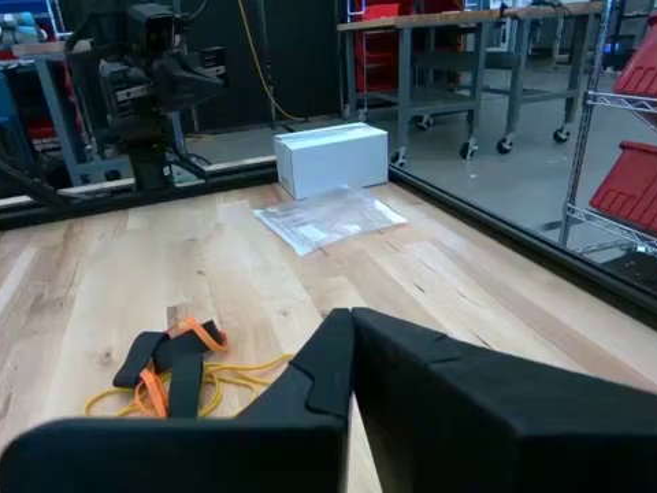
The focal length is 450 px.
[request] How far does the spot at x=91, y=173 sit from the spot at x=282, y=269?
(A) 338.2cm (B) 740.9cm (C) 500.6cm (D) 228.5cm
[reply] D
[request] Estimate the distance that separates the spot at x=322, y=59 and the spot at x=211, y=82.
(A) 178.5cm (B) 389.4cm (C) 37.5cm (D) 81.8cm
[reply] B
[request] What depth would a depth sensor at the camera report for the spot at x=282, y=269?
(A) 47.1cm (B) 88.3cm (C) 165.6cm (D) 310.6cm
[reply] A
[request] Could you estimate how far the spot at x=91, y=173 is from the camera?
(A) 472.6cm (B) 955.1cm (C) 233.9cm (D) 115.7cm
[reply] C
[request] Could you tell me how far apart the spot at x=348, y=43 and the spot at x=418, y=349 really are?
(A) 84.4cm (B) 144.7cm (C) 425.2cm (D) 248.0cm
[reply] C
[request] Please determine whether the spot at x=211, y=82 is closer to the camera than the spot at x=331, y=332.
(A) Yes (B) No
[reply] B
